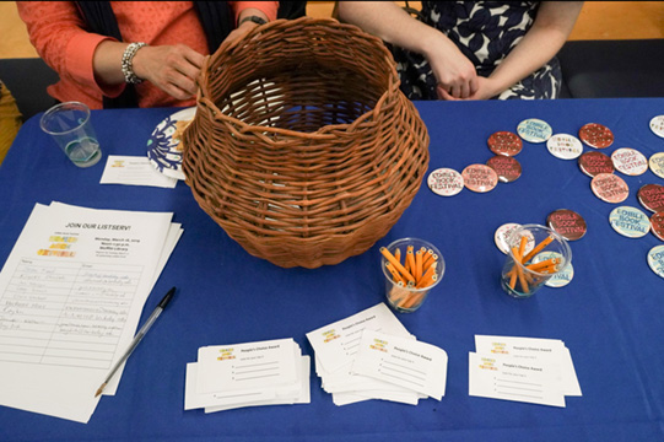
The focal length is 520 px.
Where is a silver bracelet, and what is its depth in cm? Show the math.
Pixel: (129, 63)
Edges: (129, 82), (133, 43)
Apparent span = sqrt((133 - 129)^2 + (82 - 43)^2) = 39 px
True span ≈ 5.7 cm
Distance = focal length * true span / apparent span = 520 * 5.7 / 39 = 76.0 cm
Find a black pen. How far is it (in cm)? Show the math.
Pixel: (138, 338)
Edges: (95, 397), (174, 287)
Apparent span = sqrt((174 - 95)^2 + (397 - 287)^2) = 135 px
True span ≈ 14.9 cm
Distance = focal length * true span / apparent span = 520 * 14.9 / 135 = 57.4 cm
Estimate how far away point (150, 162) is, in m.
0.711
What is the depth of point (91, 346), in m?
0.563
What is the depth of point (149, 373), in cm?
54.4
